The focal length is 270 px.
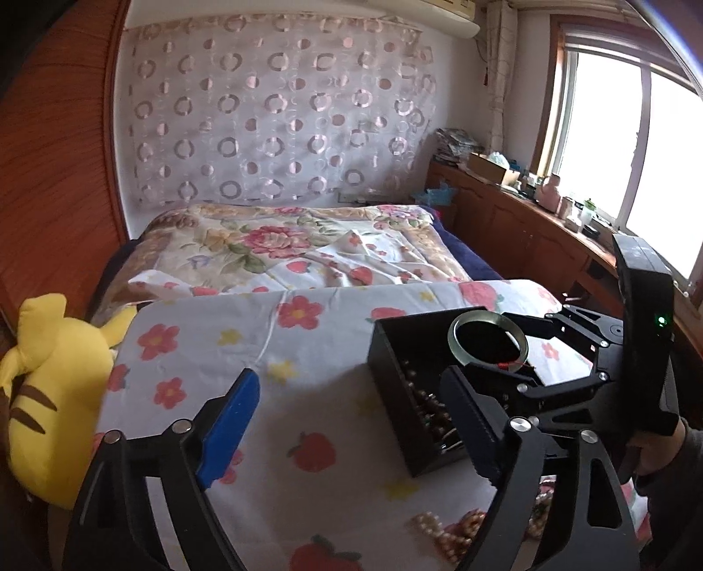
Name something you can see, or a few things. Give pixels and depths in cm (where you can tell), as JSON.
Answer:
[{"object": "floral quilt", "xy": [286, 241], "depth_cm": 99.5}, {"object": "box", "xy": [395, 373], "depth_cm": 19.3}, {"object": "bangle", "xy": [487, 340]}, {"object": "cluttered wooden cabinet", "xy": [527, 220], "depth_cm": 125.3}, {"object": "yellow plush toy", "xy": [47, 395]}]

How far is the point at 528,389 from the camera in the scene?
0.432 ft

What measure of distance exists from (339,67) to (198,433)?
2.076 metres

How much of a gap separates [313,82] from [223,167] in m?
0.865

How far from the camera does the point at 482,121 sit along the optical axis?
5.508ft

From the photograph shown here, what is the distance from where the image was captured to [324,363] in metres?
0.255

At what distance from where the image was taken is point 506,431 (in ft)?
0.219

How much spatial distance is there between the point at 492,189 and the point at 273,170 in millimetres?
1505

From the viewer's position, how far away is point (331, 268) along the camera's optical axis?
85.1 cm

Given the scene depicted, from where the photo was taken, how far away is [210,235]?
92.4cm

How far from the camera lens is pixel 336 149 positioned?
176.2 centimetres

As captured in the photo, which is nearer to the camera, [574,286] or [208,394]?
[208,394]

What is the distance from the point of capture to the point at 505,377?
14.9 centimetres

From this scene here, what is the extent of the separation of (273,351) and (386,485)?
0.537 feet

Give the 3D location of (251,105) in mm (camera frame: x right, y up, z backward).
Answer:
(-667, 1292, -1371)

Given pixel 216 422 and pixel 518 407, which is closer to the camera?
pixel 216 422

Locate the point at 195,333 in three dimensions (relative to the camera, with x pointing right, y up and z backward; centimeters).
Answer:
(-17.0, -3.8, -25.9)

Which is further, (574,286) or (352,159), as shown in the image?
(352,159)
